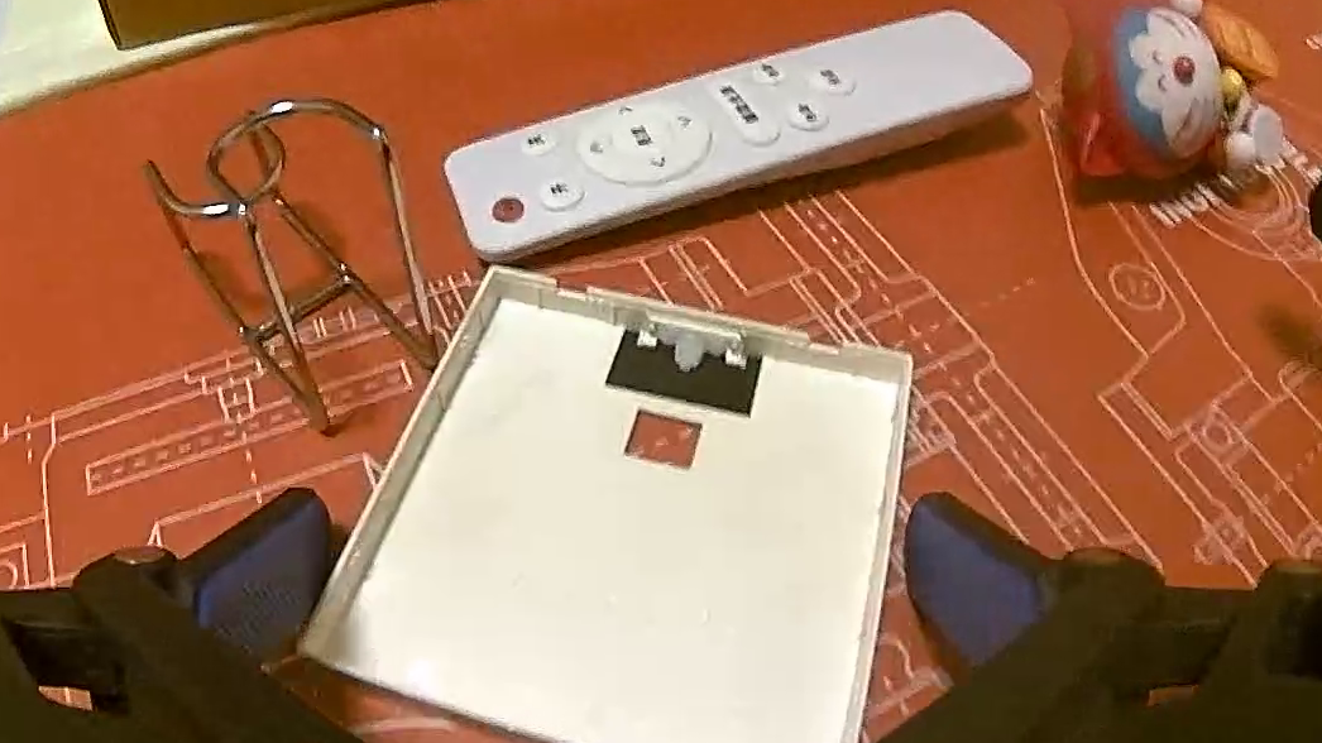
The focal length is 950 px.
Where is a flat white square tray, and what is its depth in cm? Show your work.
Position in the image: (646, 522)
Edge pixels: (383, 476), (885, 583)
Size in pixels = sqrt((885 - 383)^2 + (583 - 476)^2) = 513 px
Physical size: about 8.8 cm
Depth = focal length * physical size / size in pixels = 950 * 8.8 / 513 = 16.3 cm
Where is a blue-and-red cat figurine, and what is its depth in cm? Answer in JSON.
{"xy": [1165, 87], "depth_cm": 19.3}
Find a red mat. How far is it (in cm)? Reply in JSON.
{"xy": [1087, 384], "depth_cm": 17.9}
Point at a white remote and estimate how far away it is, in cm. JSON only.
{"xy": [734, 124], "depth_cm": 21.3}
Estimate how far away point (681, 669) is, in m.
0.138
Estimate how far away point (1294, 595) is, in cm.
7.3
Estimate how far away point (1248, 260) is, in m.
0.204
